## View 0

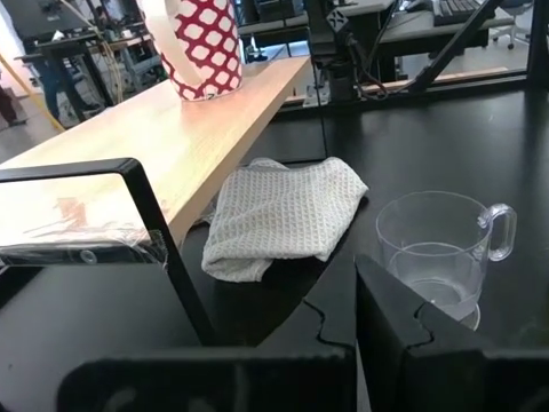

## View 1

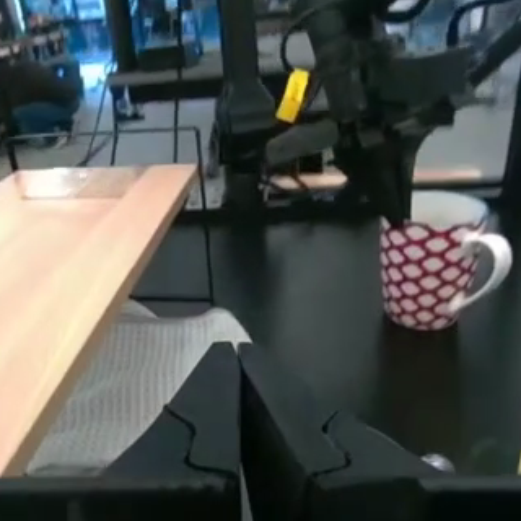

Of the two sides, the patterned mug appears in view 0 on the left.
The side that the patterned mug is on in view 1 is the right.
